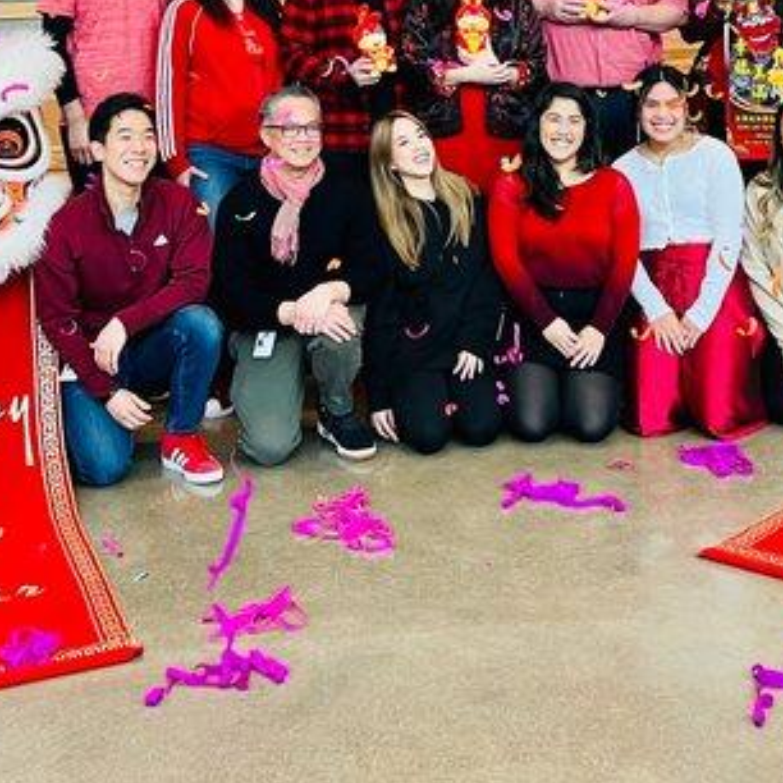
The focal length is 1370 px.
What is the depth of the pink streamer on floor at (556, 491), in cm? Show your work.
Endpoints: (501, 498), (625, 502)
Actual span ~ 30.5 cm
Apparent span = sqrt((625 - 501)**2 + (502 - 498)**2) = 124 px
Depth = focal length * actual span / apparent span = 1370 * 30.5 / 124 = 337.0 cm
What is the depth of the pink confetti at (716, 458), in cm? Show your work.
Endpoints: (679, 459), (751, 460)
Actual span ~ 19.1 cm
Apparent span = sqrt((751 - 679)**2 + (460 - 459)**2) = 72 px
Depth = focal length * actual span / apparent span = 1370 * 19.1 / 72 = 363.4 cm
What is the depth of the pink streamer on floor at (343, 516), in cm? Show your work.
Endpoints: (296, 519), (395, 546)
Actual span ~ 24.0 cm
Apparent span = sqrt((395 - 296)**2 + (546 - 519)**2) = 103 px
Depth = focal length * actual span / apparent span = 1370 * 24.0 / 103 = 319.2 cm
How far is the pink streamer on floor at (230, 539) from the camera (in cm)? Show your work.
Endpoints: (246, 477), (214, 587)
Actual span ~ 26.6 cm
Apparent span = sqrt((246 - 214)**2 + (587 - 477)**2) = 115 px
Depth = focal length * actual span / apparent span = 1370 * 26.6 / 115 = 316.9 cm
